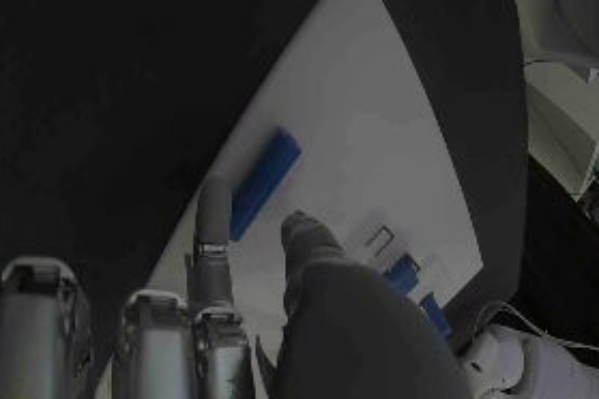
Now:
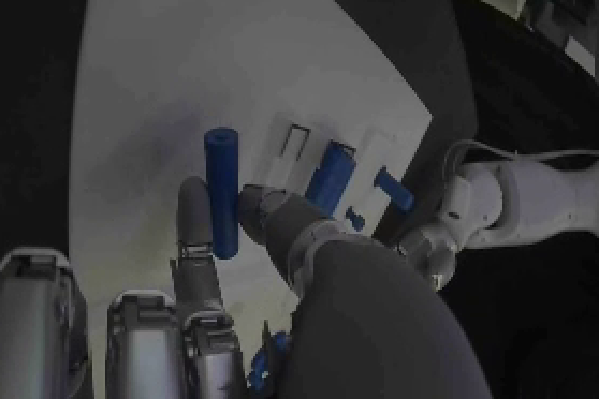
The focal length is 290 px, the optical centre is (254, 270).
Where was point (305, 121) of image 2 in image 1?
[392, 227]
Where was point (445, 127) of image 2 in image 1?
[490, 280]
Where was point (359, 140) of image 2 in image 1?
[422, 261]
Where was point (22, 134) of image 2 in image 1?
[185, 112]
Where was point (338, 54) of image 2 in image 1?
[432, 183]
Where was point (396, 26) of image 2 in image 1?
[480, 178]
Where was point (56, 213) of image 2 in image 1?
[179, 194]
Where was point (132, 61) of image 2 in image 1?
[294, 111]
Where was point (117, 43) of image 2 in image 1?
[290, 91]
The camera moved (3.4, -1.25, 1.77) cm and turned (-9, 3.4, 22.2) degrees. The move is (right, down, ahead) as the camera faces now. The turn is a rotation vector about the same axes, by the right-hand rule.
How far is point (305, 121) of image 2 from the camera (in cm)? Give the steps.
Match in image 1: (392, 227)
Lens distortion: too large to triangulate
Depth ≈ 18.7 cm
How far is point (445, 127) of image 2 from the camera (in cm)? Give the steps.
Match in image 1: (490, 280)
Lens distortion: too large to triangulate
Depth ≈ 39.8 cm
